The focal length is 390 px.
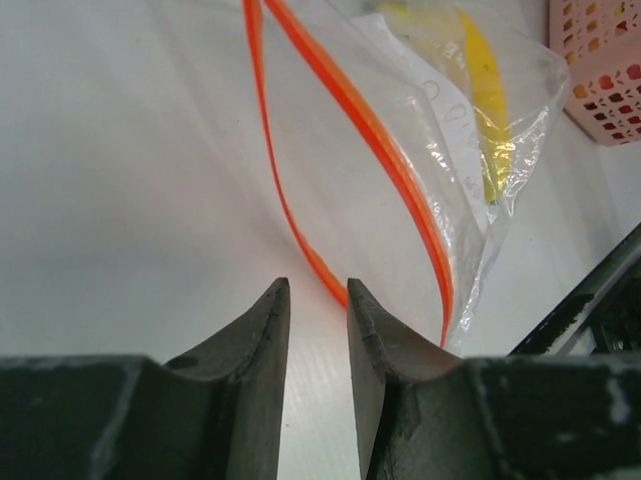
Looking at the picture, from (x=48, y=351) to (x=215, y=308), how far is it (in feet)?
0.21

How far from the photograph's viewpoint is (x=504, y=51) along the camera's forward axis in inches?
11.50

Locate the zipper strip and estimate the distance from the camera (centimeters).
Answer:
(351,109), 13.1 centimeters

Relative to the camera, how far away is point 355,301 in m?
0.12

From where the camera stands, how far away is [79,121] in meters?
0.16

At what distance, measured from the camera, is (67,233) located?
0.15 m

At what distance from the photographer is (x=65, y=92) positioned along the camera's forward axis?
15.9cm

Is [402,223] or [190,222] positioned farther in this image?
[402,223]

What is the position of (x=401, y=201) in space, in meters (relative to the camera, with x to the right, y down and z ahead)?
(0.053, -0.025, 0.258)

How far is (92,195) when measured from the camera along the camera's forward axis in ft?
0.52

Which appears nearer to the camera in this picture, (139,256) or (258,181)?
(139,256)

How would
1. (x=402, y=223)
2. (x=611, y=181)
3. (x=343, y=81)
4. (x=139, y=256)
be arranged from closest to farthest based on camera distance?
(x=343, y=81), (x=139, y=256), (x=402, y=223), (x=611, y=181)

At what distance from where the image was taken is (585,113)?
417mm

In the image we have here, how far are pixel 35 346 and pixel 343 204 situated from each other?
0.16m

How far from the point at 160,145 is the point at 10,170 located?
0.06 m

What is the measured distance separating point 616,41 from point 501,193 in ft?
0.69

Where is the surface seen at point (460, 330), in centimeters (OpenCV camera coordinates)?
(9.6, 6.2, 26.7)

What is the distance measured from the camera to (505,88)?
0.29 meters
